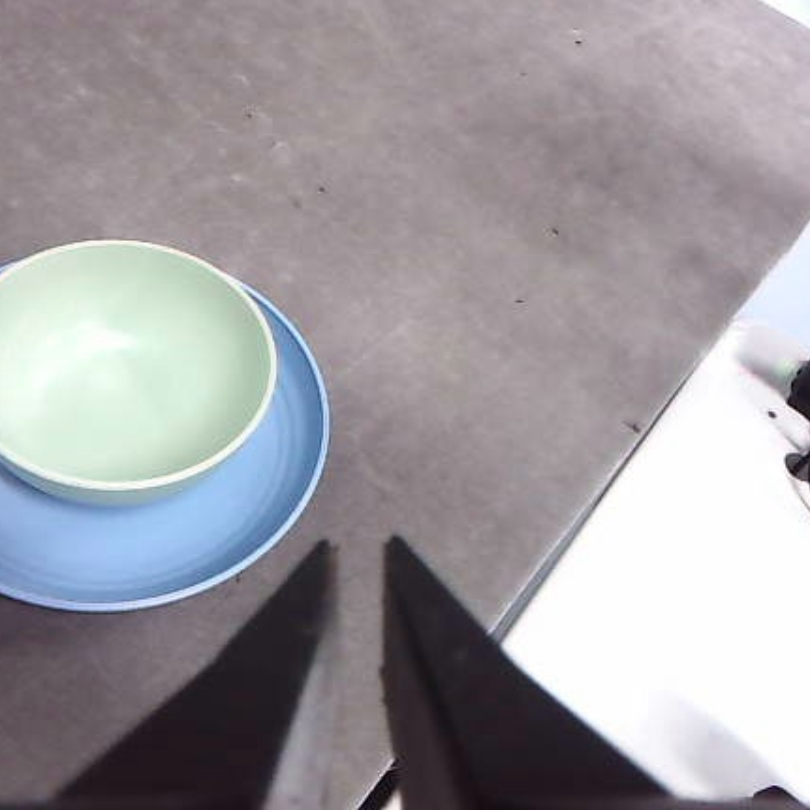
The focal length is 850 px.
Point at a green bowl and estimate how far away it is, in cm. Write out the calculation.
Position in the image: (115, 363)
Endpoints: (5, 462), (218, 272)
Size in the image = sqrt((218 - 5)^2 + (462 - 272)^2) = 285 px
True size: about 13.7 cm
Depth = focal length * true size / size in the image = 850 * 13.7 / 285 = 40.9 cm
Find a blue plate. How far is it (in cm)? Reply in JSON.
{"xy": [44, 551], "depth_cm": 37.0}
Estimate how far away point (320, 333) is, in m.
0.484
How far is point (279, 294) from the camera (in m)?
0.495
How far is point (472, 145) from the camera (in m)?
0.629
